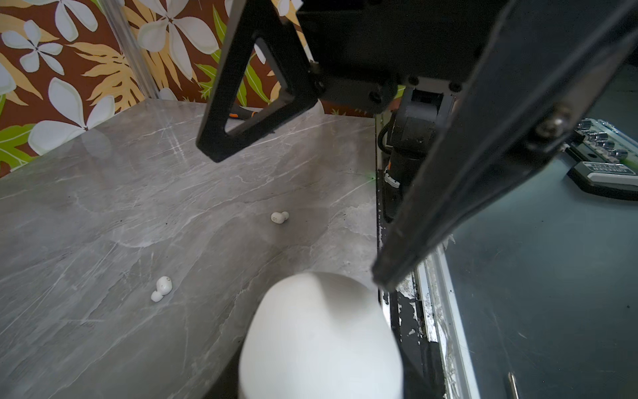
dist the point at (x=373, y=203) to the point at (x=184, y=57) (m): 0.687
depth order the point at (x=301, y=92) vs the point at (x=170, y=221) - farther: point at (x=170, y=221)
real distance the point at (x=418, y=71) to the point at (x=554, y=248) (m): 0.391
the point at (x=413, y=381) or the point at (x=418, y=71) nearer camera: point at (x=413, y=381)
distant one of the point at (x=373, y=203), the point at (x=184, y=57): point at (x=184, y=57)
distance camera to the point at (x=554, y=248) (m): 0.322
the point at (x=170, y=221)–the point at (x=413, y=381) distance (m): 0.391
